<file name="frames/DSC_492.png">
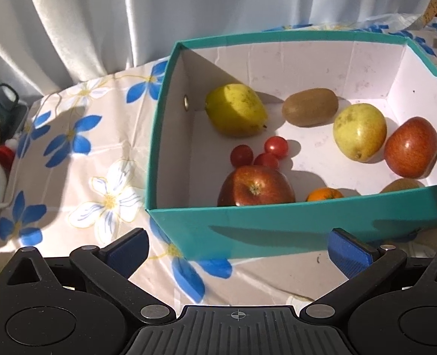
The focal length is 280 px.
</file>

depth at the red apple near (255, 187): 231 mm
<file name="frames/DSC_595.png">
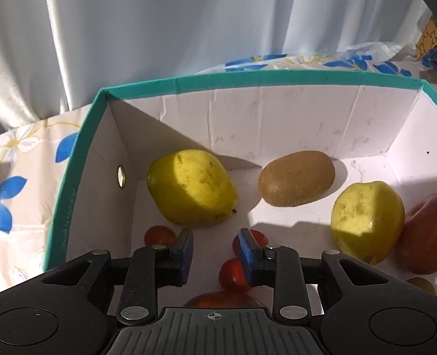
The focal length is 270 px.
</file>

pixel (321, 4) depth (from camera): 340 mm
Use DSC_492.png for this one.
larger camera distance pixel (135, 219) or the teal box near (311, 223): pixel (135, 219)
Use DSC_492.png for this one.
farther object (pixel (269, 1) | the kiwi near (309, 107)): pixel (269, 1)
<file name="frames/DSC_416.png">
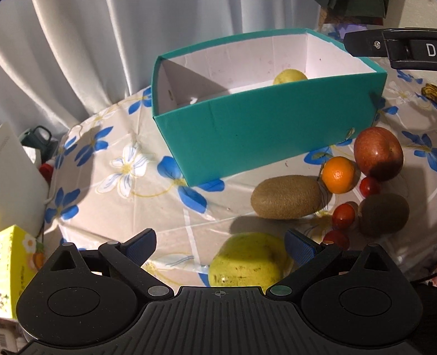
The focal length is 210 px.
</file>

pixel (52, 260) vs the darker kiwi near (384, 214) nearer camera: pixel (52, 260)
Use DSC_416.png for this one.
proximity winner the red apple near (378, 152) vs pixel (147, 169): the red apple near (378, 152)
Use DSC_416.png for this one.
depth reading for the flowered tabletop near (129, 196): 267 mm
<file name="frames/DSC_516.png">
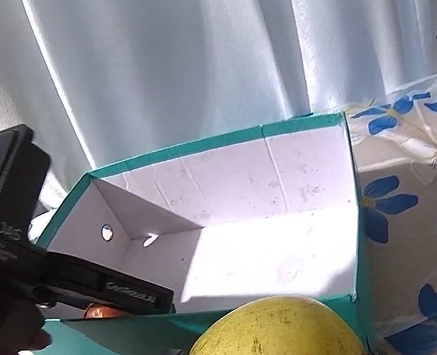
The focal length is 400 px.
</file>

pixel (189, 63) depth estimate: 567 mm
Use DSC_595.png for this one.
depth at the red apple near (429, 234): 154 mm
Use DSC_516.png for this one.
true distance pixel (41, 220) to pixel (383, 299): 572 mm
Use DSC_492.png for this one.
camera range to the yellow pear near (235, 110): 296 mm
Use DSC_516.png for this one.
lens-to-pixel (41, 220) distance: 660 mm
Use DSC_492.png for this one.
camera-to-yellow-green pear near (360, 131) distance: 257 mm
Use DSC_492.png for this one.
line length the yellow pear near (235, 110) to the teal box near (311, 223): 160 mm
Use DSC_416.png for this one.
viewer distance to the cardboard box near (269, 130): 210 mm
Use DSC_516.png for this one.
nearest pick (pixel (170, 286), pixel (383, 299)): pixel (383, 299)
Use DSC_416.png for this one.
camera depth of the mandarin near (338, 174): 190 mm
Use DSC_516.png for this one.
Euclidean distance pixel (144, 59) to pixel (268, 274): 351 mm
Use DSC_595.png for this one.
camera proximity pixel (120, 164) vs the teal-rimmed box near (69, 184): the teal-rimmed box near (69, 184)
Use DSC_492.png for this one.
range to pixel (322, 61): 302 mm
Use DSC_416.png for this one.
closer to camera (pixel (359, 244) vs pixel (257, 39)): pixel (359, 244)
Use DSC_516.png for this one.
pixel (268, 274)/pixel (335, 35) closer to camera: pixel (268, 274)
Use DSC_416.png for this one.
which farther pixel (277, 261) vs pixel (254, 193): pixel (254, 193)
